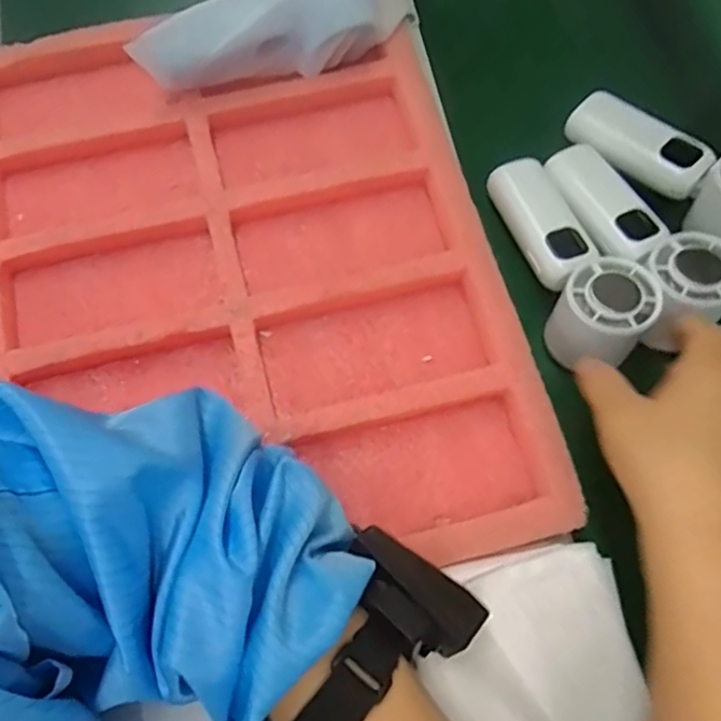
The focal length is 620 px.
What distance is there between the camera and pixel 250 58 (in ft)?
1.443

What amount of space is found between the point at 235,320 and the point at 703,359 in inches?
9.95

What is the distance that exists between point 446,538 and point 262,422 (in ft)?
0.405

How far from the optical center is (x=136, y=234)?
1.342ft

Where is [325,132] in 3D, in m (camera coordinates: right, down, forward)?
(-0.027, -0.166, 0.462)

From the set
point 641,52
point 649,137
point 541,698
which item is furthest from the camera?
point 641,52

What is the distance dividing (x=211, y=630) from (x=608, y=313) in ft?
0.927

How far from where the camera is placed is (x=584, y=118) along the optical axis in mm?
466

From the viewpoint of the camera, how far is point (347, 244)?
428 millimetres

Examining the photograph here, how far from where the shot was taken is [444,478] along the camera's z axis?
0.375 meters

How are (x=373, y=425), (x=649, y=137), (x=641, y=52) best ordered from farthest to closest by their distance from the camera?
(x=641, y=52), (x=649, y=137), (x=373, y=425)

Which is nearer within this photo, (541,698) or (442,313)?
(541,698)

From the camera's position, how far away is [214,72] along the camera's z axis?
1.435 ft

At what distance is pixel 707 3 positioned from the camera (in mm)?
728

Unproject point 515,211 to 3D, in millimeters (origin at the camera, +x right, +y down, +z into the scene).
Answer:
(104, -101, 440)

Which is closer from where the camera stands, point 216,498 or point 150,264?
point 216,498

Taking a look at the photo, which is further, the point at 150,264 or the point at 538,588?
the point at 150,264

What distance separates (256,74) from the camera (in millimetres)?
452

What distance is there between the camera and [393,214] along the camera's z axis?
42.9cm

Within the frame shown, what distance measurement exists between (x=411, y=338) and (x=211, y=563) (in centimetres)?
20.7

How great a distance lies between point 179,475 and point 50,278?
0.227 metres

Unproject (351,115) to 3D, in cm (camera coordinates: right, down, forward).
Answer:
(-0.8, -17.8, 46.3)

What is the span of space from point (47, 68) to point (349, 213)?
0.257 metres
